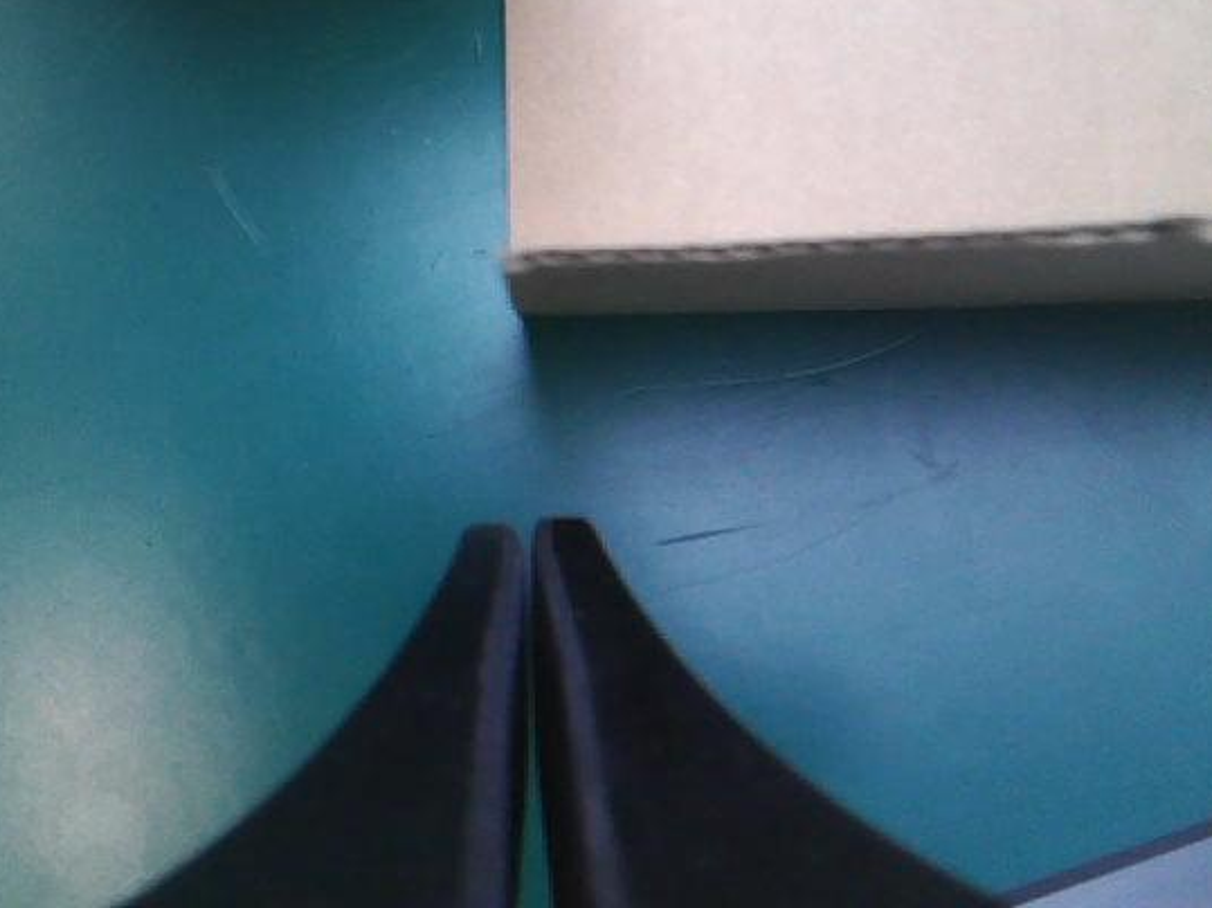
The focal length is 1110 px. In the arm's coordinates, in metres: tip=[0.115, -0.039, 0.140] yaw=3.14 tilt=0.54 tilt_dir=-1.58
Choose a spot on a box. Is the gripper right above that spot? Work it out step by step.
Box: pixel (862, 55)
Spot straight below the gripper: (526, 572)
Gap right in the picture ≈ 0.058 m
Gap up in the picture ≈ 0.083 m
Picture right, in the arm's axes = (cos(yaw), sin(yaw)) = (cos(3.14), sin(3.14)) = (-1.000, 0.002)
Picture up, in the arm's axes = (-sin(yaw), cos(yaw)) = (-0.002, -1.000)
Move = gap right × picture right + gap up × picture up = 0.058 × (-1.000, 0.002) + 0.083 × (-0.002, -1.000) = (-0.058, -0.083) m
Target = tip + move = (0.115, -0.039) + (-0.058, -0.083) = (0.057, -0.122) m
Length of the move = √((-0.058)² + (-0.083)²) = 0.101 m
Lined up (within 0.02 m)? 0.101 ≥ 0.02, so no
